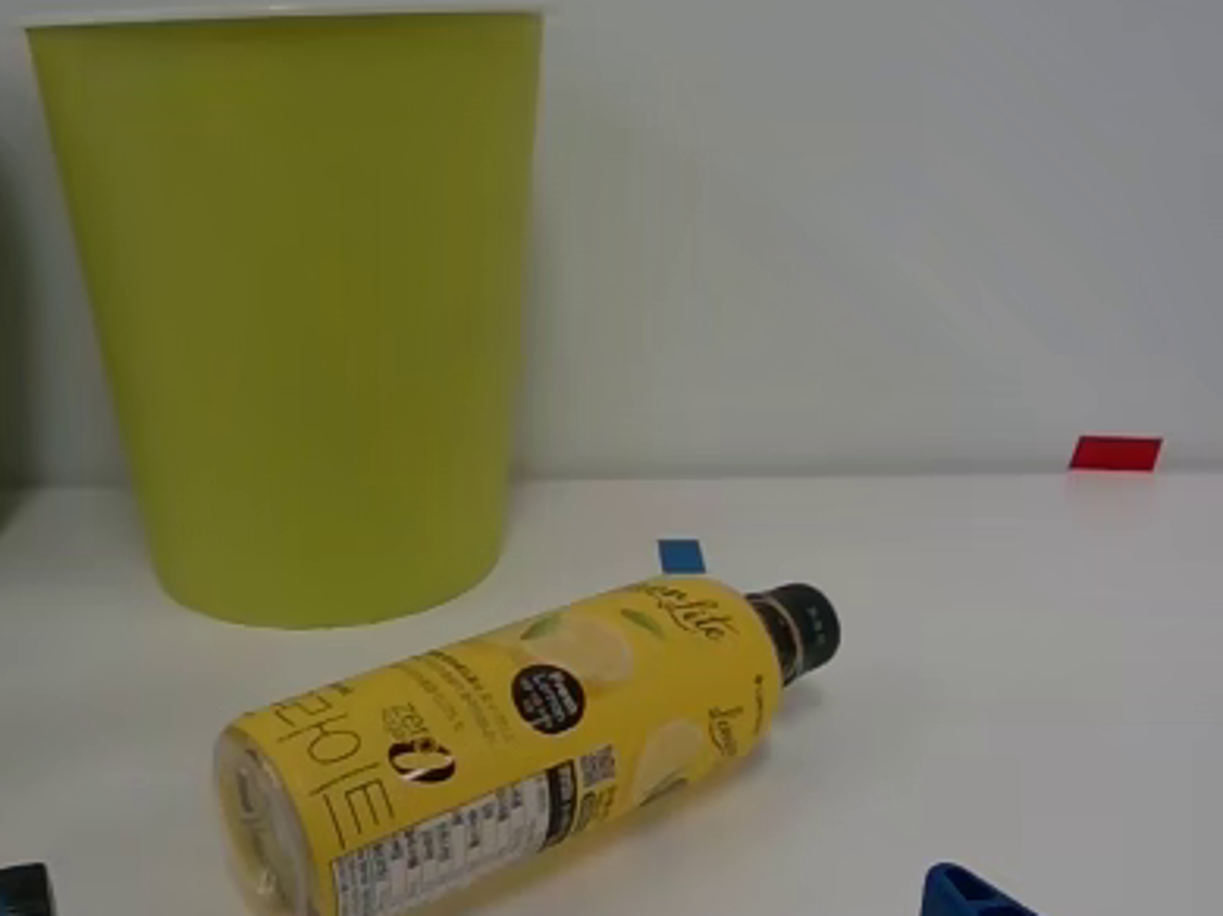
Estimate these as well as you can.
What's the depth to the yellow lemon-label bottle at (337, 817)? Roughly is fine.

12 in.

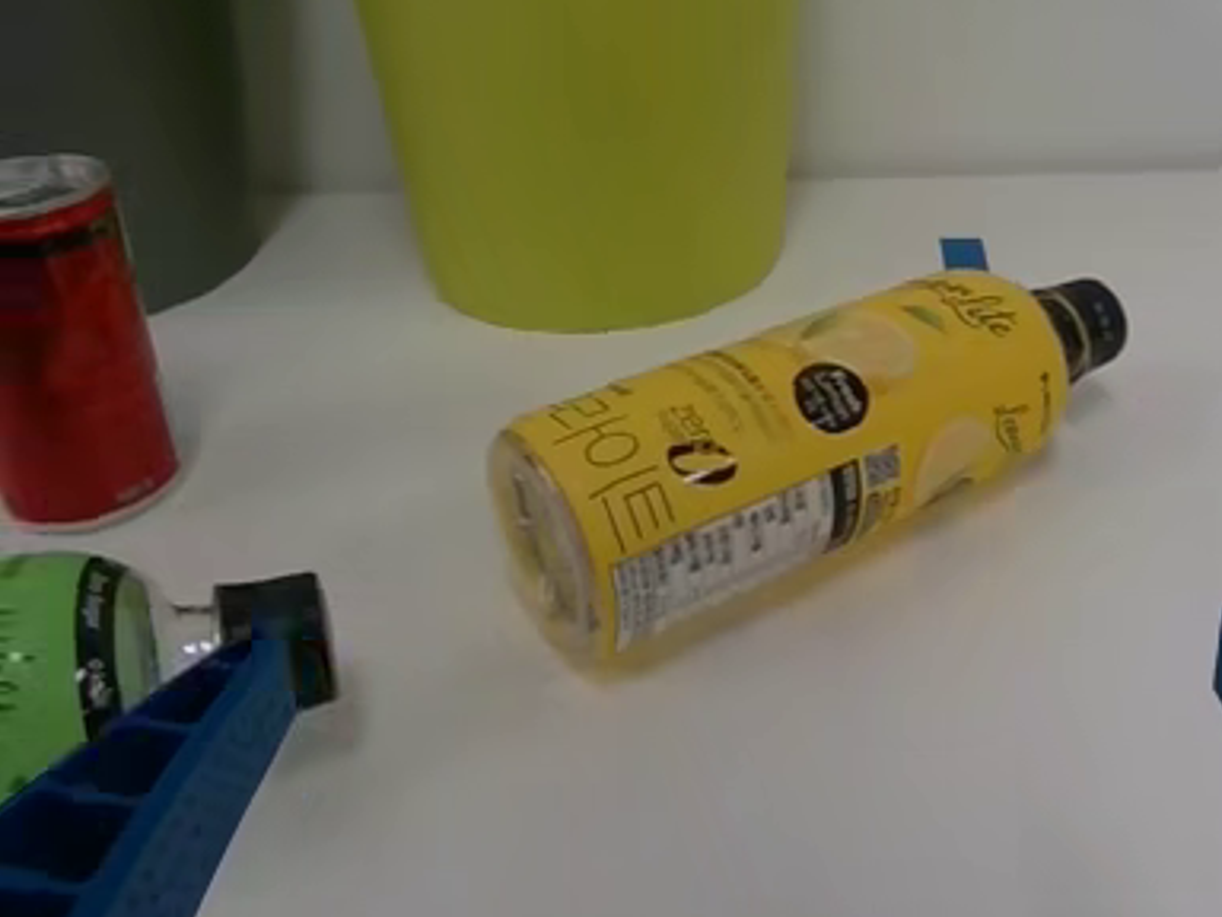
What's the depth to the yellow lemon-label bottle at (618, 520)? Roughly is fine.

11 in.

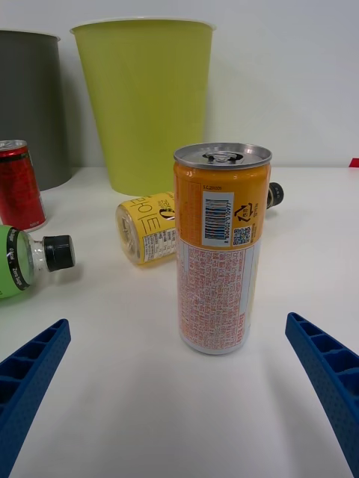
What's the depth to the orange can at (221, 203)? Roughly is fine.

6 in.

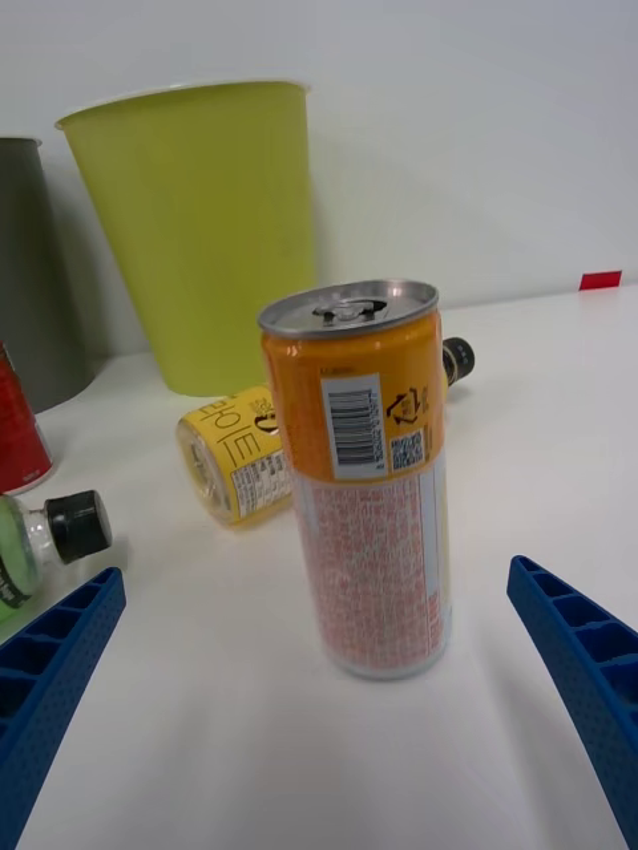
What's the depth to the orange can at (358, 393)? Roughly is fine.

5 in.

